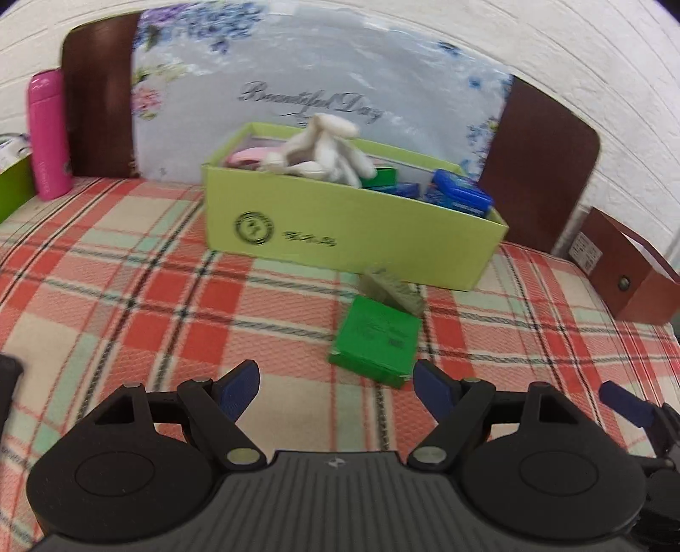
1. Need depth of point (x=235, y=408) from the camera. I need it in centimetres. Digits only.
10.7
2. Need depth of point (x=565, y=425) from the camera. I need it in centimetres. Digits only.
6.0
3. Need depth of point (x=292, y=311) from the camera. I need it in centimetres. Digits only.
24.9
